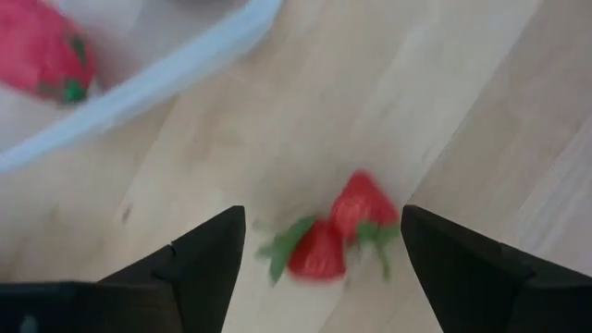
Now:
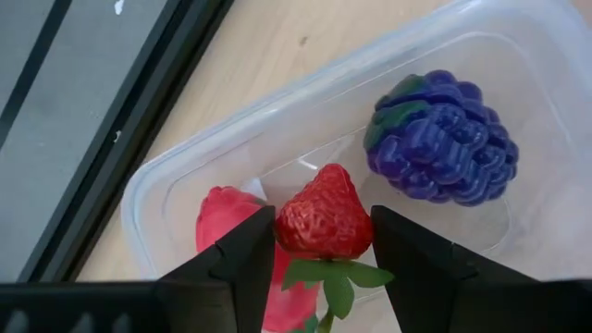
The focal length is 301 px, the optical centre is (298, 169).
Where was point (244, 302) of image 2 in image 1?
on the gripper
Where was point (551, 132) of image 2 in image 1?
out of view
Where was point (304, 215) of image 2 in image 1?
out of view
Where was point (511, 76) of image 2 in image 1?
out of view
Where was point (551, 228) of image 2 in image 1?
[293, 19]
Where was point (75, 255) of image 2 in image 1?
out of view
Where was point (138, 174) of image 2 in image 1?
out of view
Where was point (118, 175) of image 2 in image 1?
out of view
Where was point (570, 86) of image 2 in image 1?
out of view
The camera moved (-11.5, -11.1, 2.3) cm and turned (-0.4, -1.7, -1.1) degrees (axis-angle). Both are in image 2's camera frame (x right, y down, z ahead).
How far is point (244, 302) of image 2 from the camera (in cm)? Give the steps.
Match in image 1: it moves with the camera, so can't triangulate
Estimated depth ≈ 6.6 cm
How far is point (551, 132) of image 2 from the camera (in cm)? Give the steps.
Match in image 1: out of view, so can't triangulate
Estimated depth ≈ 13.8 cm
